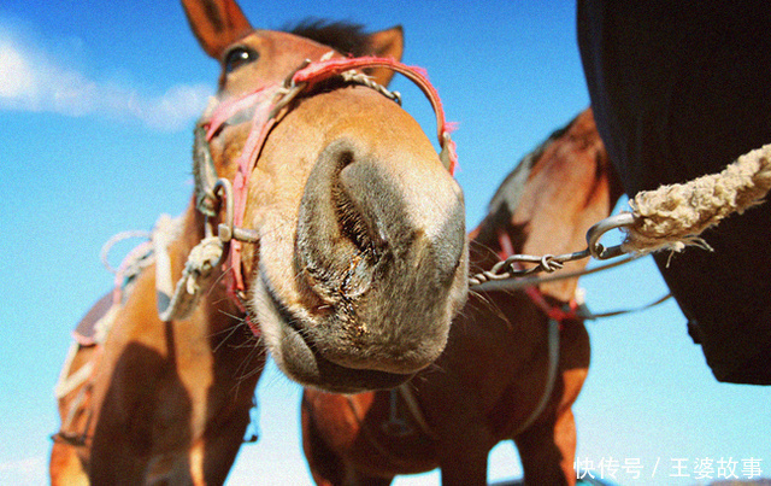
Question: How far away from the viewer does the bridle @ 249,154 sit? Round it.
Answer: approx. 29 inches

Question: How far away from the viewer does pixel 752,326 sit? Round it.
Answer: approx. 26 inches

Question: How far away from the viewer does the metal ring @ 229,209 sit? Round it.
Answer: approx. 28 inches

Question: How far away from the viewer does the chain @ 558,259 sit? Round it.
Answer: approx. 27 inches

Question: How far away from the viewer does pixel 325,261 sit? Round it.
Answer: approx. 23 inches

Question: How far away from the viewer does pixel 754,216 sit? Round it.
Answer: approx. 25 inches

